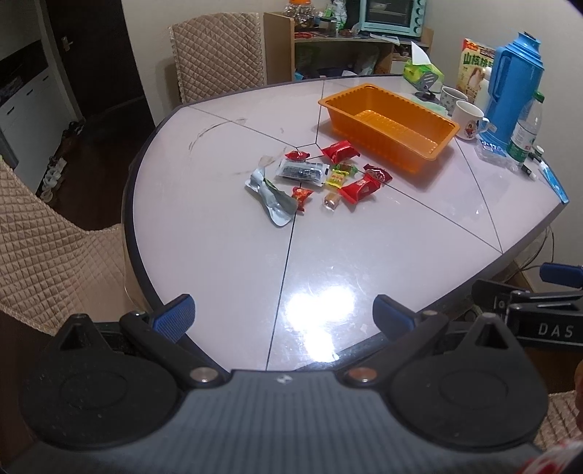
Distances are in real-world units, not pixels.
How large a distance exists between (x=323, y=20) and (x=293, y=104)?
2.562 ft

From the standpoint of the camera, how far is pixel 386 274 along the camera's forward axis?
14.21 inches

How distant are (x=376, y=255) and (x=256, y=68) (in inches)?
47.77

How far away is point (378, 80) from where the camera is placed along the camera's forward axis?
2.663 feet

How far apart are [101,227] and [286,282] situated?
1541 mm

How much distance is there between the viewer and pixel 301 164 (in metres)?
0.469

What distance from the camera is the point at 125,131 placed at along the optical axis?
6.761 ft

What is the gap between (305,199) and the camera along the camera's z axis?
45.1cm

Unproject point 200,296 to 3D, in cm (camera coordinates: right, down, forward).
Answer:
(-11.2, 9.0, 34.9)

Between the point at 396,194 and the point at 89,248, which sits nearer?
the point at 396,194

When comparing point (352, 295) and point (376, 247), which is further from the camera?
point (376, 247)

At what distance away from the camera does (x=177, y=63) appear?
1.041 meters

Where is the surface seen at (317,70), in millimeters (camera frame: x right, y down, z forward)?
(200, -942, 1402)

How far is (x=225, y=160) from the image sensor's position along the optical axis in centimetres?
52.5

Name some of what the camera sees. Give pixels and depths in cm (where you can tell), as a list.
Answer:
- empty orange tray (433, 119): 53.4 cm
- dark clear packet (302, 171)
- silver pouch (271, 198): 42.6 cm

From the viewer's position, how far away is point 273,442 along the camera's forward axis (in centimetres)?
3.9

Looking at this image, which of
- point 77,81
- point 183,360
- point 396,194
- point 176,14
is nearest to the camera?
point 183,360

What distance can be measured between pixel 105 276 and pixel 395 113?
0.974 m
